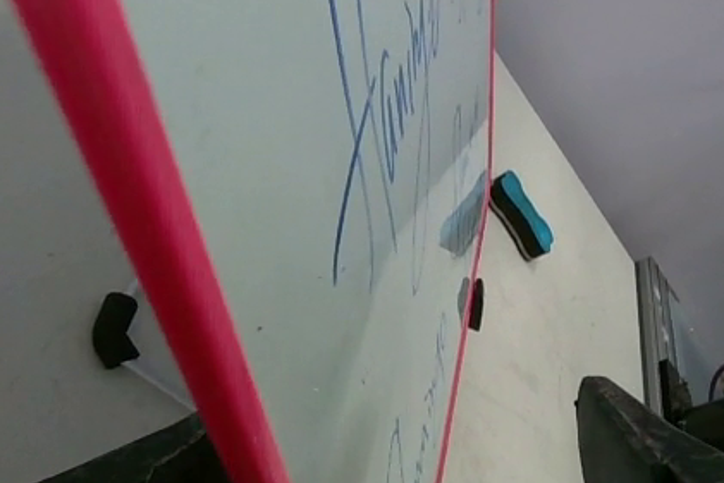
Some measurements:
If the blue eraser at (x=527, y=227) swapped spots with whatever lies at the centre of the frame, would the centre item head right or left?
right
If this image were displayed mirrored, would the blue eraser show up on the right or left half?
left
